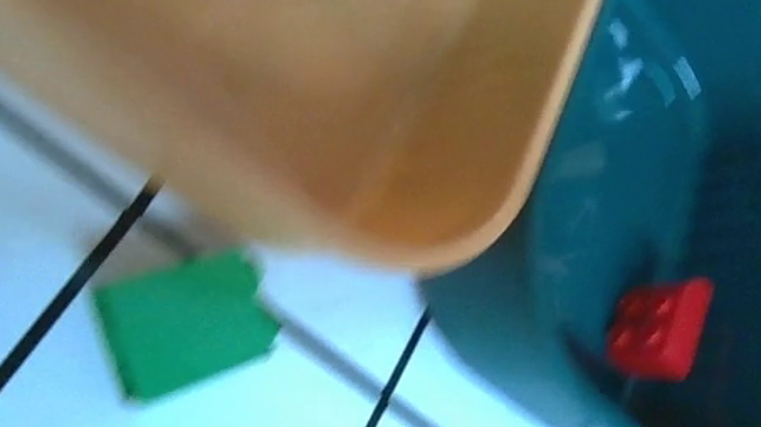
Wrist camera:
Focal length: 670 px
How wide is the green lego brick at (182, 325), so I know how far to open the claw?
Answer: 3.8 cm
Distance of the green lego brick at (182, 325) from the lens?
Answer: 17.0 cm
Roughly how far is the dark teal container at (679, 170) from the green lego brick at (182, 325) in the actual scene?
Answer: 28.1 cm
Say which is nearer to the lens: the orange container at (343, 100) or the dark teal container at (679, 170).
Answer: The orange container
